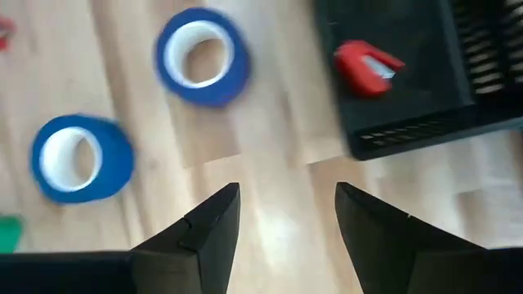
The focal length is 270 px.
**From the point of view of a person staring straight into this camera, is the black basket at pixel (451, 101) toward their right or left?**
left

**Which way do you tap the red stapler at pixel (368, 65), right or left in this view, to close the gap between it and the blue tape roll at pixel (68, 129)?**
left

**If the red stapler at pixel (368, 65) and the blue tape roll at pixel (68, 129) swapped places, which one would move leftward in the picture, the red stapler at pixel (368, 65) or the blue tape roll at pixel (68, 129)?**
the red stapler

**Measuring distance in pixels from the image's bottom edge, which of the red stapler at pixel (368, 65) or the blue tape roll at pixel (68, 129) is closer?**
the blue tape roll

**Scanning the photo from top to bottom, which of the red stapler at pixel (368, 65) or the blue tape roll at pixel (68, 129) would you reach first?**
the red stapler

